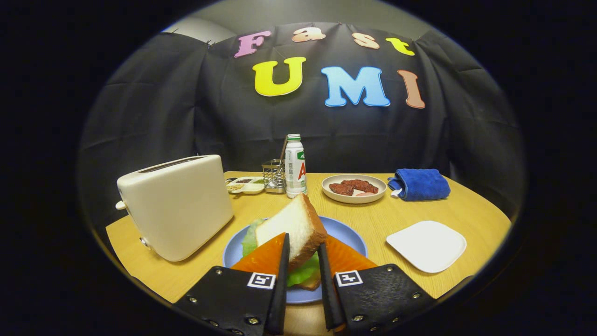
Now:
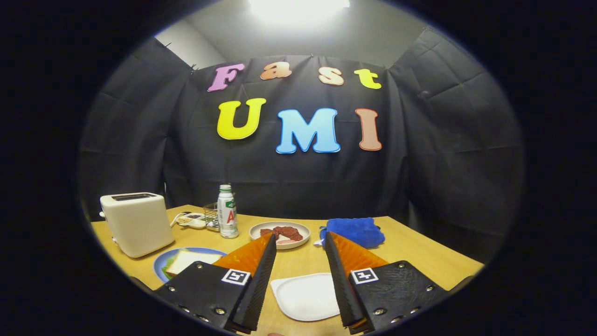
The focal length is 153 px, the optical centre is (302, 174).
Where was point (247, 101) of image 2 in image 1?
[285, 60]
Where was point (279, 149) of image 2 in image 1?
[328, 102]
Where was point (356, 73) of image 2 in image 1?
[388, 40]
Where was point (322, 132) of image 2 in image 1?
[370, 88]
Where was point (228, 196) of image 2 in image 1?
[298, 145]
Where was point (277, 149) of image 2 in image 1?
[326, 102]
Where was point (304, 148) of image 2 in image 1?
[354, 101]
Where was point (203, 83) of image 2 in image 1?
[227, 51]
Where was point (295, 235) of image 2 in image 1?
[369, 188]
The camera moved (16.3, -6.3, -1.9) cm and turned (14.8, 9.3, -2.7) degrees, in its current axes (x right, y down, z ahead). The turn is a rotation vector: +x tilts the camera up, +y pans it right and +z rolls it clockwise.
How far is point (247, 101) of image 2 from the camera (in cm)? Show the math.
Match in image 1: (285, 60)
Lens distortion: too large to triangulate
Depth ≈ 85.0 cm
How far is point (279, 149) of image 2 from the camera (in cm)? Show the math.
Match in image 1: (328, 102)
Lens distortion: too large to triangulate
Depth ≈ 84.6 cm
